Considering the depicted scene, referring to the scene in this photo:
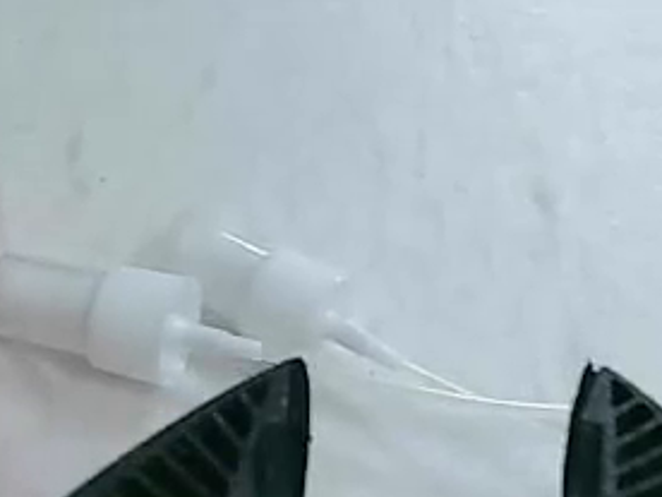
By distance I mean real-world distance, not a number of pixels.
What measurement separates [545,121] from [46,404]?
0.523ft

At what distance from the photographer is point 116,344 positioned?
245mm

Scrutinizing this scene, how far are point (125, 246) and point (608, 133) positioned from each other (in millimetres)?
141

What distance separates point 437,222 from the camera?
0.936 feet

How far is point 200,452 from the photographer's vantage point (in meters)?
0.12

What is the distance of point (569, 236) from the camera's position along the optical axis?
284mm

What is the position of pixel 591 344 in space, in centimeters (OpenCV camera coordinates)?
(6.4, 2.3, 26.2)

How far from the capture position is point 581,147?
306mm

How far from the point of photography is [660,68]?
0.33m

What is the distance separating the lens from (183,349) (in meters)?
0.24

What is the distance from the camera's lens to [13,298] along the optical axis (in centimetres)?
25.3

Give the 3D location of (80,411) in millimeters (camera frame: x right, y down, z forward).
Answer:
(-56, 36, 246)

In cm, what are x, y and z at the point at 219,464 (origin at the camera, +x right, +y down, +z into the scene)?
(-1.2, 2.3, 11.7)

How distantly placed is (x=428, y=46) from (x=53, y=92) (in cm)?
11.2

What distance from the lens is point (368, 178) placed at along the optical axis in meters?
0.29

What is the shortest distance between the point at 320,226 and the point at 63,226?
0.213 feet

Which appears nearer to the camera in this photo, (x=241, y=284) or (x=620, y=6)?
(x=241, y=284)

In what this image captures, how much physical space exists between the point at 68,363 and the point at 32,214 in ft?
0.15

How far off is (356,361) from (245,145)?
7.7cm
